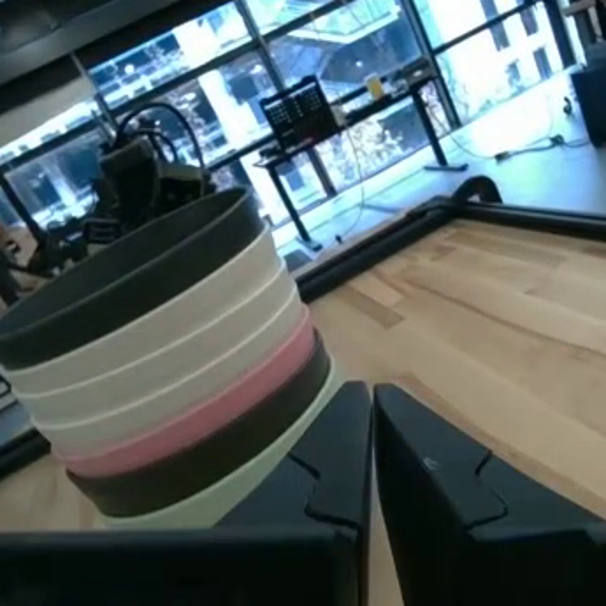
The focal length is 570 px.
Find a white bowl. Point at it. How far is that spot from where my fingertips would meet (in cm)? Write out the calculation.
Where the fingertips would meet: at (384, 406), depth ≈ 10.9 cm
White bowl: at (252, 267), depth ≈ 24.6 cm
Forward = object depth − fingertip depth = 24.6 − 10.9 = 13.7 cm
Right of the fingertips ≈ -4.4 cm
Down from the fingertips ≈ -3.7 cm
Straight-line distance = √(forward² + right² + down²) = √(13.7² + (-4.4)² + (-3.7)²) = 14.9 cm
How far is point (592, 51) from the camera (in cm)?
365.3
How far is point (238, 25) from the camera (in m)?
4.287
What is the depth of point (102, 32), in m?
4.092
